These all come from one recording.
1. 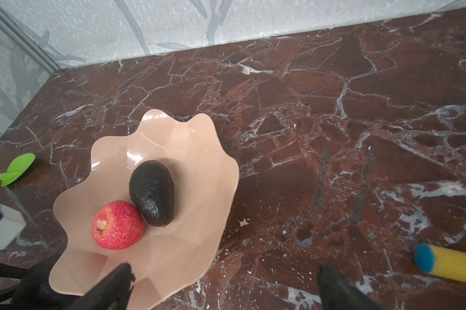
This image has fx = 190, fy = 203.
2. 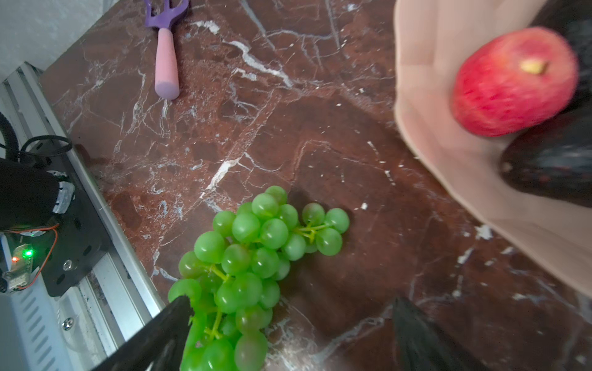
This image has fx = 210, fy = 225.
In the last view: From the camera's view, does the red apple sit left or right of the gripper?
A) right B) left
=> A
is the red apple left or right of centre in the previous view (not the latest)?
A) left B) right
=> A
